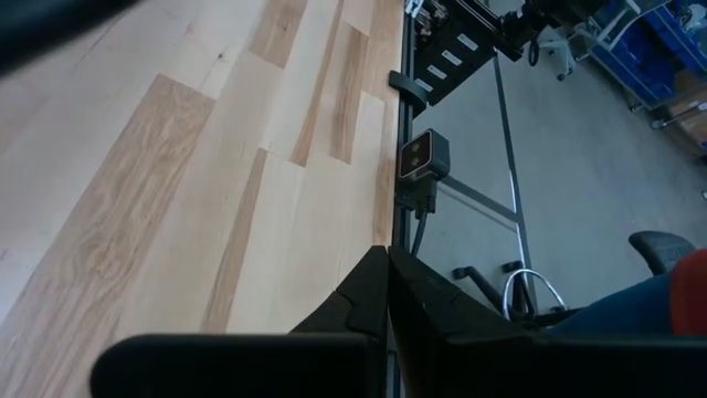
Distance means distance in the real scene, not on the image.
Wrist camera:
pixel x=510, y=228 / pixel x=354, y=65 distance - 1.70 meters
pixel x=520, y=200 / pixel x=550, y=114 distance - 1.23 meters
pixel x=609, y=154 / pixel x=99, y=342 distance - 3.86 meters
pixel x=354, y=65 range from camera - 0.42 meters
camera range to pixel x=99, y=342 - 0.19 meters
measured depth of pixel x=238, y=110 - 0.31 meters
